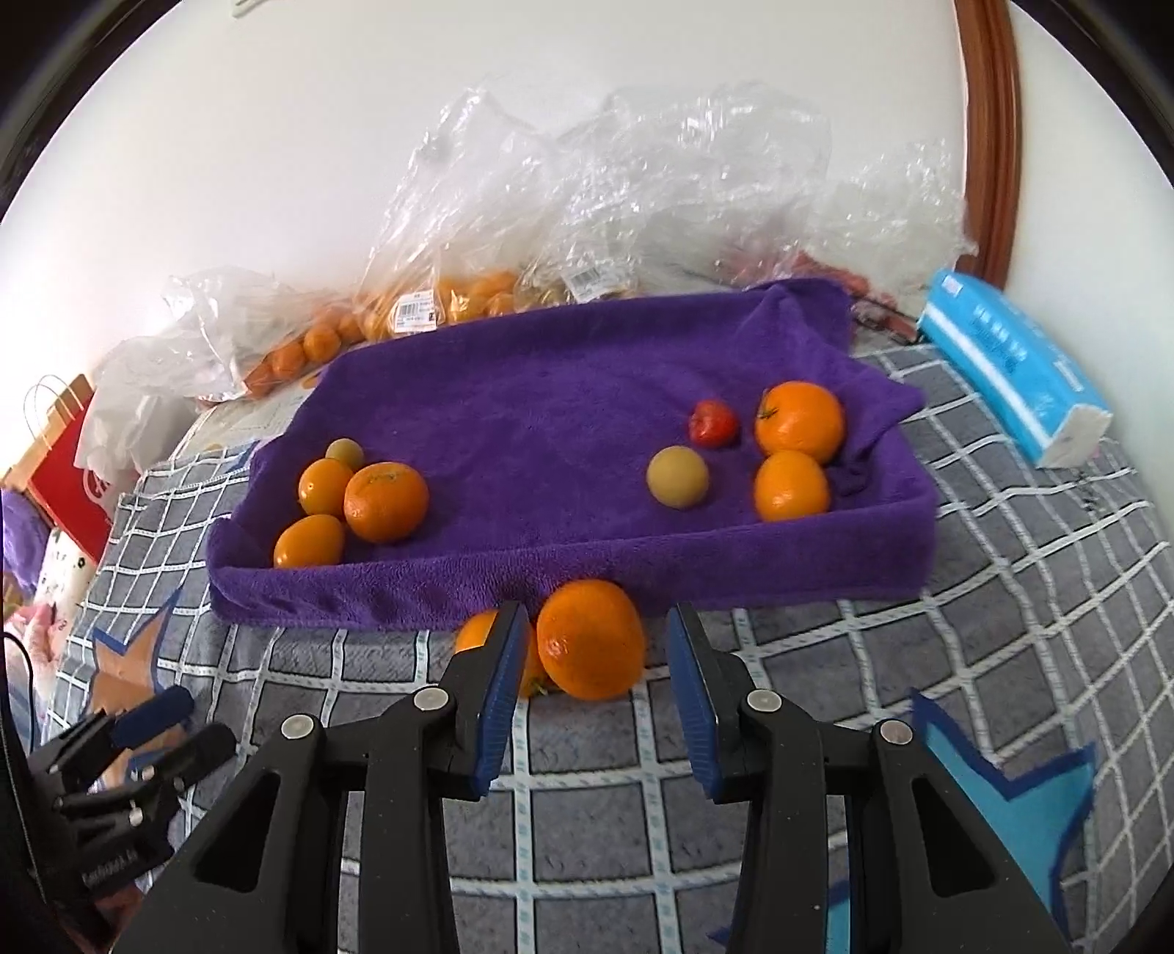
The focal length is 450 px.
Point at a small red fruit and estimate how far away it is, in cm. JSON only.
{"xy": [715, 425], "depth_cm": 20.8}
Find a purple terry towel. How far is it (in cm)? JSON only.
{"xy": [532, 422], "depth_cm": 25.1}
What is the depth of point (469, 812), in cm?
11.9
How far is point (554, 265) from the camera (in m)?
0.311
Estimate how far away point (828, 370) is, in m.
0.213
